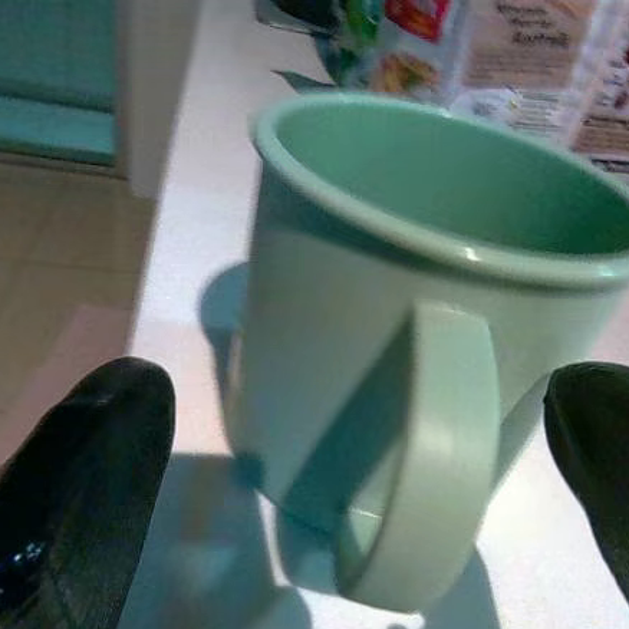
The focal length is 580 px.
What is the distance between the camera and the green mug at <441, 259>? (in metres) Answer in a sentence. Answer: In this image, the depth of the green mug at <441, 259> is roughly 0.085 metres.
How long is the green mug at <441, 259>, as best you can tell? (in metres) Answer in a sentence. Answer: The estimated length of the green mug at <441, 259> is 0.106 metres.
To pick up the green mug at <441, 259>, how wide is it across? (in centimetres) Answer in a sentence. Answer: To fit around the green mug at <441, 259>, the fingers should spread 6.5 centimetres.
